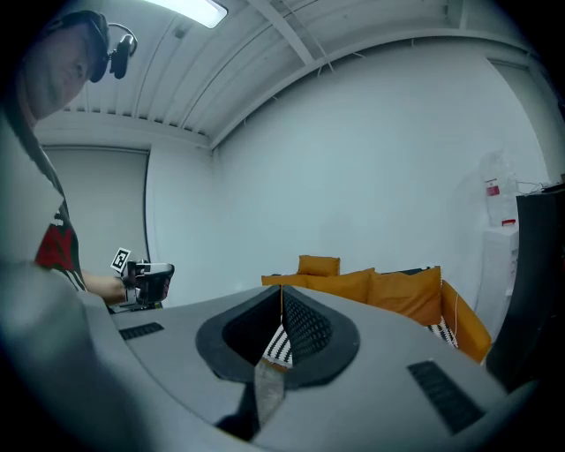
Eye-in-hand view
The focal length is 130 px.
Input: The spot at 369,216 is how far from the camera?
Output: About 900mm from the camera.
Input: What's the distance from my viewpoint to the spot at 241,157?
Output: Roughly 1633mm.
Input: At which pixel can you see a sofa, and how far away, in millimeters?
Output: 379,287, 665mm
